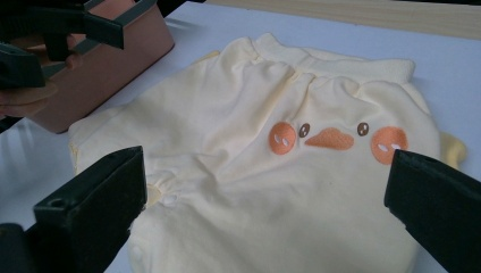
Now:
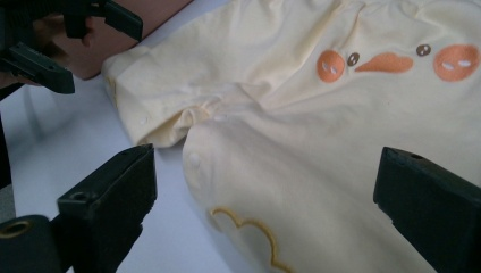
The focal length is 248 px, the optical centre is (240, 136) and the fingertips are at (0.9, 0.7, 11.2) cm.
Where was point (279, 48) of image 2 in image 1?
[236, 118]
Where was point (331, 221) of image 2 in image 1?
out of view
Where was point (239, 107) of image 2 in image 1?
[191, 186]
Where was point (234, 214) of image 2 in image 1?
out of view
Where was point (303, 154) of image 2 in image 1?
[243, 244]
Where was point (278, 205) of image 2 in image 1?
out of view
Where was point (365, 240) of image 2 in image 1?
out of view
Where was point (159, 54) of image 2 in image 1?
[124, 117]
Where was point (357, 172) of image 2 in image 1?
[293, 266]
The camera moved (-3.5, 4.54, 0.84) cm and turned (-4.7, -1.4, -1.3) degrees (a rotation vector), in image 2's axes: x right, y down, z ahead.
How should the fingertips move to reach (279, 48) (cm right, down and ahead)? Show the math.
Match in image 1: (236, 118)
Lens distortion: small
With the camera's turn undone = (236, 118) rotated by (4.7, 1.4, 1.3) degrees = (243, 97)
Disparity in y = 97 - 48 = 49 px
Pixels from centre = 97 - 136 = -39 px
Depth = (focal length * move down - pixels from centre * move ahead) / disparity = (248 * 4.54 - (-39) * 0.84) / 49 = (1125.92 - (-32.76)) / 49 = 1158.68 / 49 = 23.6 cm
Right of the camera = (x - centre x) * depth / focal length = (279 - 240) * 23.6 / 248 = 3.7 cm
Down from the camera = (y - centre y) * depth / focal length = (48 - 136) * 23.6 / 248 = -8.4 cm
From the fingertips = (right, down, depth) - fingertips = (3.7, -8.4, 23.6) - (0.9, 0.7, 11.2) = (2.8, -9.1, 12.4) cm
Would closing now pinch that exact spot? no
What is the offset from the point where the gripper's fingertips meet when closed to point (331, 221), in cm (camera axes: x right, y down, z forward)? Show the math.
Match in image 1: out of view, so can't triangulate
Depth ≈ 11.9 cm
Right of the camera = (x - centre x) * depth / focal length = (331 - 240) * 11.9 / 248 = 4.4 cm
Down from the camera = (y - centre y) * depth / focal length = (221 - 136) * 11.9 / 248 = 4.1 cm
From the fingertips = (right, down, depth) - fingertips = (4.4, 4.1, 11.9) - (0.9, 0.7, 11.2) = (3.5, 3.4, 0.7) cm
Would closing now pinch that exact spot? no
